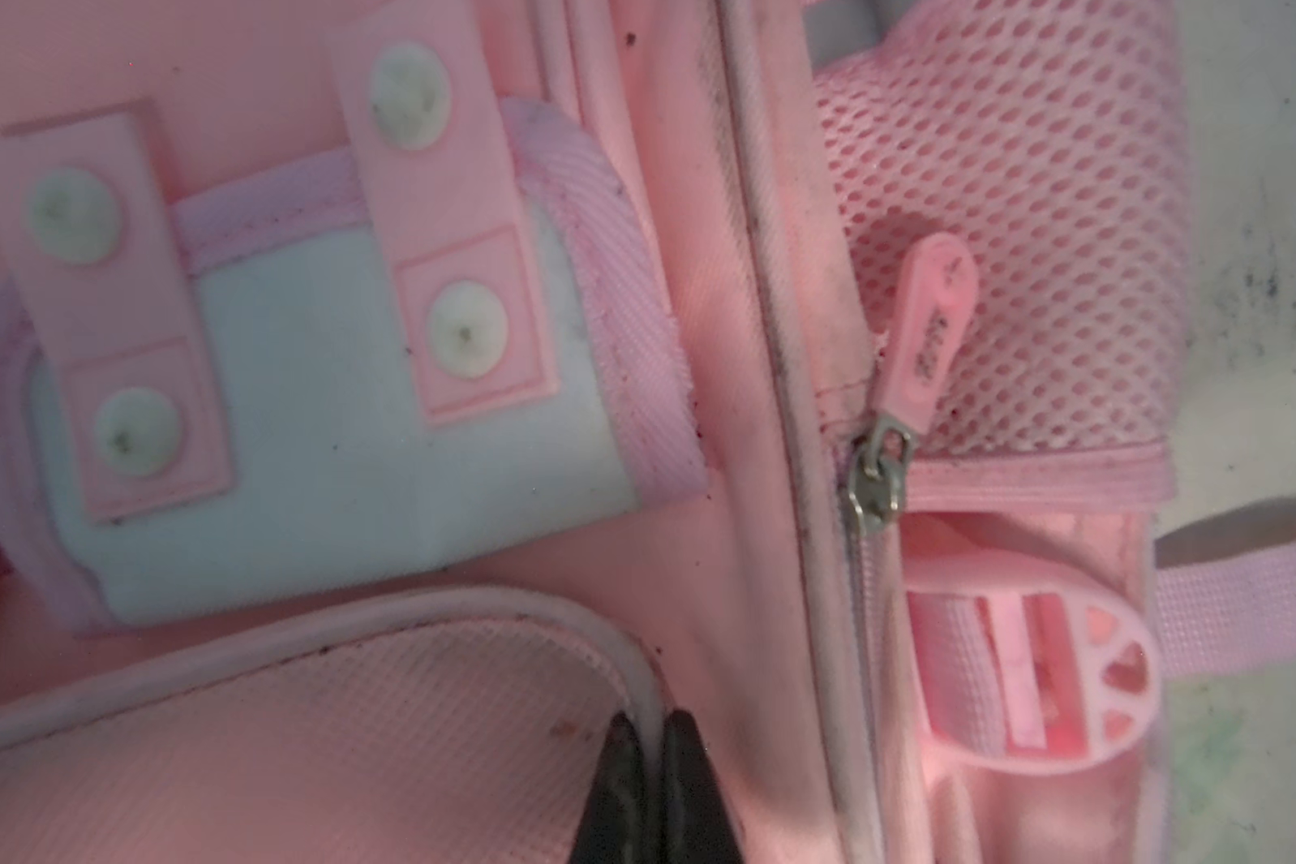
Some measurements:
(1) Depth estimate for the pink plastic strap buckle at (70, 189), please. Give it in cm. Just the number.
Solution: 8.2
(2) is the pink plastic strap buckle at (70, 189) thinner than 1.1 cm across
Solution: No.
